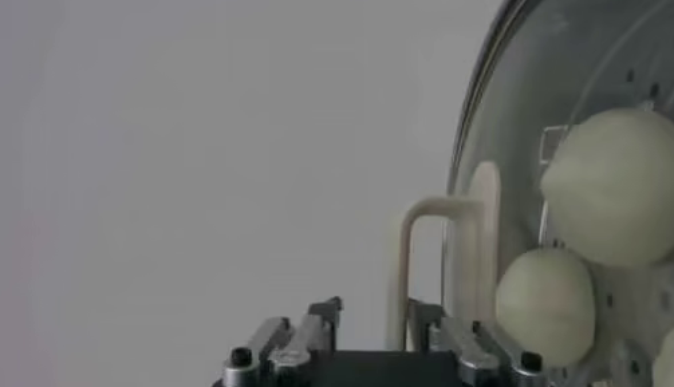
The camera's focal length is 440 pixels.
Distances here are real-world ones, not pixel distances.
The estimated distance from point (x=212, y=288) to point (x=390, y=71) is 0.34 m.
From the lens, point (x=144, y=248) is about 0.54 m away.
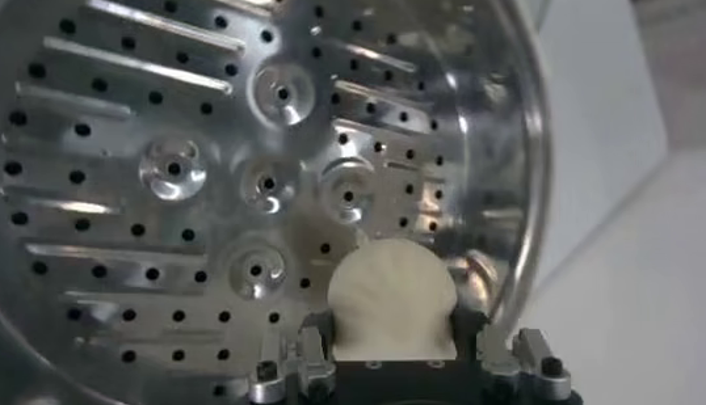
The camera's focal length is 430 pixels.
The estimated distance from point (x=234, y=340) to the baozi at (x=389, y=303) is 0.10 m.
From the lens, point (x=173, y=142) is about 0.23 m away.
